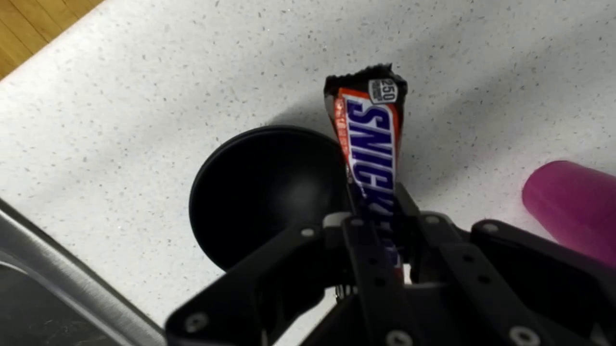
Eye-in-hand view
Input: Which is the far one, the sink seen at <72, 281> or the pink cup seen at <572, 206>?
Options: the sink | the pink cup
Output: the sink
Input: Which is the far one, the candy bar seen at <367, 144> or the surface at <300, 48>?
Options: the surface at <300, 48> | the candy bar seen at <367, 144>
Output: the surface at <300, 48>
Input: Which is the far one, the surface at <141, 210> or the surface at <382, 314>?
Options: the surface at <382, 314> | the surface at <141, 210>
Output: the surface at <141, 210>
